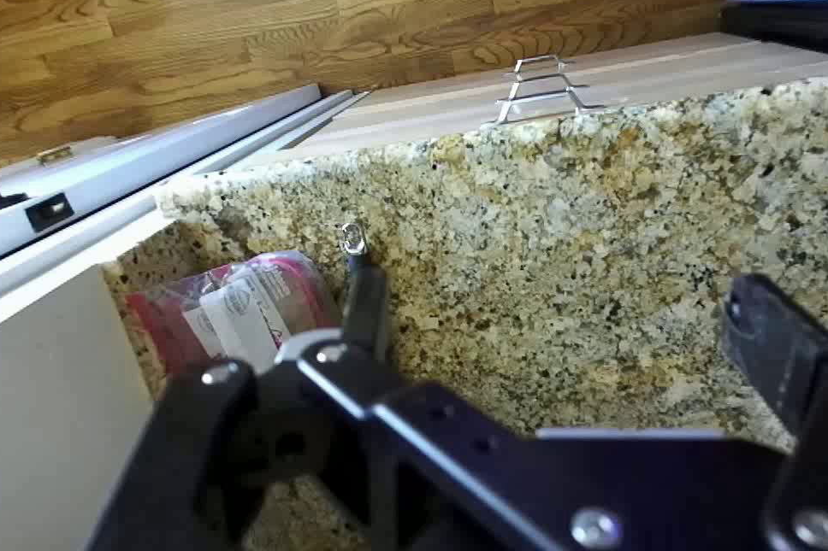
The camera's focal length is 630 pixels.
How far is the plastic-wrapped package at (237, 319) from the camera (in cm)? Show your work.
True size ≈ 17.1 cm
Endpoints: (154, 346), (328, 291)
Size in the image = sqrt((328 - 154)^2 + (346 - 291)^2) = 182 px
Distance from the camera = focal length * true size / size in the image = 630 * 17.1 / 182 = 59.2 cm
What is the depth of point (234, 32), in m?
1.619
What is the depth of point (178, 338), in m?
0.596
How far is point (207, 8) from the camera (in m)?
1.606
